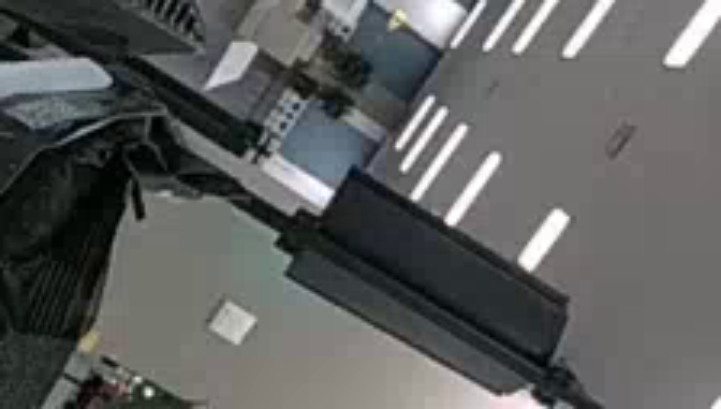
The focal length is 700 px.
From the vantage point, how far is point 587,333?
3345 mm

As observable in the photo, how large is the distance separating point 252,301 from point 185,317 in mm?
234

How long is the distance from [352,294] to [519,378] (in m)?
0.49

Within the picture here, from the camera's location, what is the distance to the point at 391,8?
12.60 metres

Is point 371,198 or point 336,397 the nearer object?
point 371,198

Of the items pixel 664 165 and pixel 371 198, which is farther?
pixel 664 165

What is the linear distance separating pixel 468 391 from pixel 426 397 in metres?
0.16

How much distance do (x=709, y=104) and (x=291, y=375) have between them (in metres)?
2.57

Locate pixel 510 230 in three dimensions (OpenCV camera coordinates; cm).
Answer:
(114.4, 19.6, 519.5)

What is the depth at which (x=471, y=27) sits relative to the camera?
495.84 inches

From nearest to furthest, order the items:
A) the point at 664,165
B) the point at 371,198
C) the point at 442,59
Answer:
the point at 371,198 < the point at 664,165 < the point at 442,59

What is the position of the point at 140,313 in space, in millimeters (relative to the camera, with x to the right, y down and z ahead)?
(-740, 376, 2481)

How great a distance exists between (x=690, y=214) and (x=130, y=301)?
240.8cm

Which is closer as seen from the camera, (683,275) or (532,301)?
(532,301)

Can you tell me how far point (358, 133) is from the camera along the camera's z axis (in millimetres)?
13448

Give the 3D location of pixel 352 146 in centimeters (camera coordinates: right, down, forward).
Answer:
(-10.4, -110.4, 1355.4)

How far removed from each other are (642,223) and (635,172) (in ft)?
1.67

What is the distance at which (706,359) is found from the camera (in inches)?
96.76

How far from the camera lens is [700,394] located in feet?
7.79

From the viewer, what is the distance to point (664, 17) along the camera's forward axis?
4.79 m

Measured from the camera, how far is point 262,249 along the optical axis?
245.1 centimetres

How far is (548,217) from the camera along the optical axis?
15.221 ft

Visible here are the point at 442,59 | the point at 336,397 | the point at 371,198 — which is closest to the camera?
the point at 371,198
